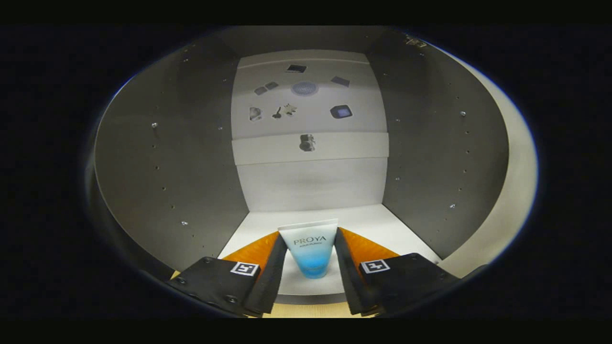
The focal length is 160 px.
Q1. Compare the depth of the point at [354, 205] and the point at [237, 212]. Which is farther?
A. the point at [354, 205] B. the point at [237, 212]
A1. A.

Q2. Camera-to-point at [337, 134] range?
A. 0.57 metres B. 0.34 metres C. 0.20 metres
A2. B.

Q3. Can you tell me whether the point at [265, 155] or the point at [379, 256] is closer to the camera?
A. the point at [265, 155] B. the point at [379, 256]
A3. B.

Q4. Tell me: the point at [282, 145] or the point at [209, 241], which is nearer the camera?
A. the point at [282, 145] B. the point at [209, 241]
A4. B.

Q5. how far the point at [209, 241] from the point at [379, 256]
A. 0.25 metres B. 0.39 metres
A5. A.

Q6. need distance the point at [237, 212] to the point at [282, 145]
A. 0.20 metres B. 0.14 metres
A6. A.

